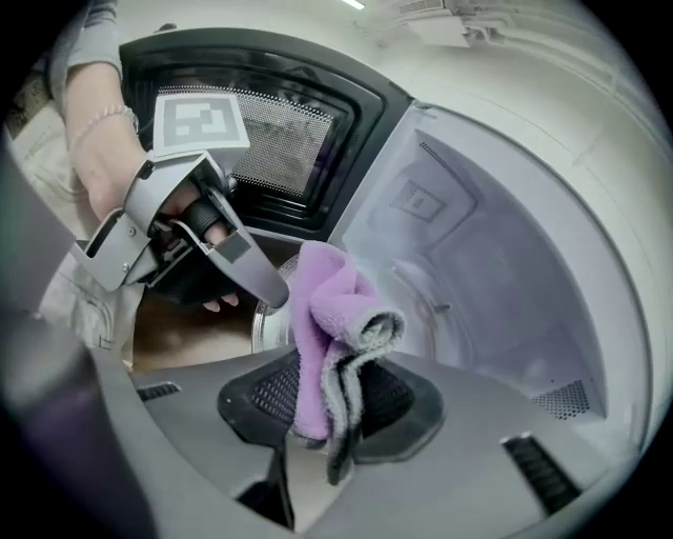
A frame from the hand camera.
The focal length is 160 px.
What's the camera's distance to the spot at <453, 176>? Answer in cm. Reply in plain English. The spot at <453, 176> lies at roughly 18.9 centimeters from the camera.
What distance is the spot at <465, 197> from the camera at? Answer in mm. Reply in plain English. Along the camera's viewing axis, the spot at <465, 197> is 242 millimeters out.
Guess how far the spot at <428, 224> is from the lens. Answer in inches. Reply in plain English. From the lens, the spot at <428, 224> is about 12.7 inches away.
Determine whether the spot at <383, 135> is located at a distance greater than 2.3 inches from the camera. yes
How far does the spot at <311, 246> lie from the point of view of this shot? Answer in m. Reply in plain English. The spot at <311, 246> has a depth from the camera of 0.122 meters.
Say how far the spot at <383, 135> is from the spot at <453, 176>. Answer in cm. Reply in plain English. The Euclidean distance from the spot at <383, 135> to the spot at <453, 176> measures 13.4 centimeters.
